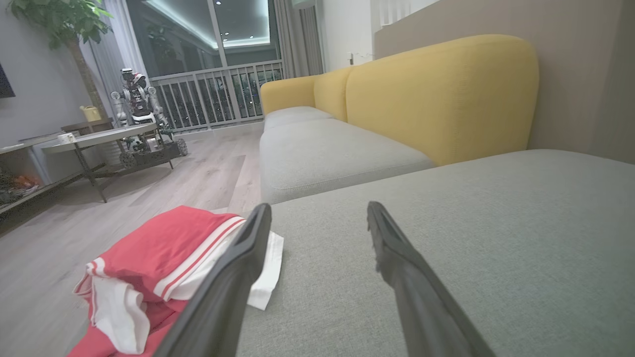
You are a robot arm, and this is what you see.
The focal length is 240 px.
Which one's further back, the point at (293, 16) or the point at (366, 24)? the point at (293, 16)
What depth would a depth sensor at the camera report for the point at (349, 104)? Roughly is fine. roughly 1.7 m
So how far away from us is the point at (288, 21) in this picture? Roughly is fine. roughly 3.4 m
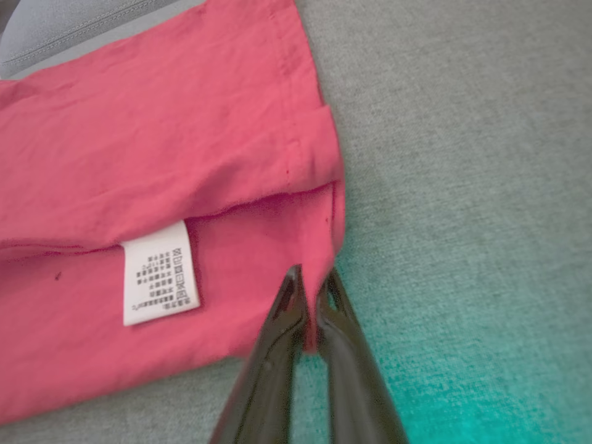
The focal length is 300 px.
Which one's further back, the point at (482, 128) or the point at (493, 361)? the point at (482, 128)
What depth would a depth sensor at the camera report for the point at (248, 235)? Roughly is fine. roughly 0.1 m
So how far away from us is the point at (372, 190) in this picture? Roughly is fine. roughly 0.1 m
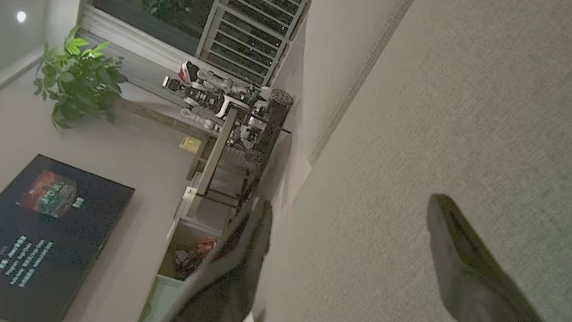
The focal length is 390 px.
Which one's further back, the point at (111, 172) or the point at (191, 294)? the point at (111, 172)
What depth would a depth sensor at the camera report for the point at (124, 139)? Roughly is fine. roughly 3.8 m
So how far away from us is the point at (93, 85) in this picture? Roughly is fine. roughly 3.8 m
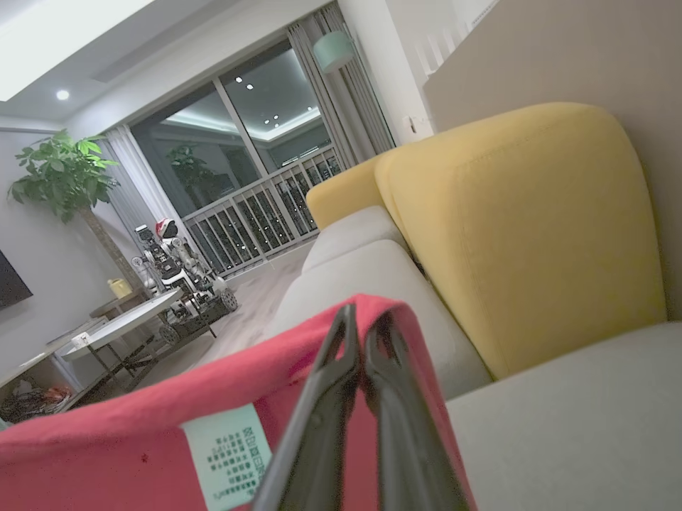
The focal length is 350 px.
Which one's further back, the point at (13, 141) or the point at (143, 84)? the point at (143, 84)
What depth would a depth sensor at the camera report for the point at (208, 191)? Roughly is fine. roughly 4.3 m
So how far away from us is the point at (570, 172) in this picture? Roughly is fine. roughly 0.5 m
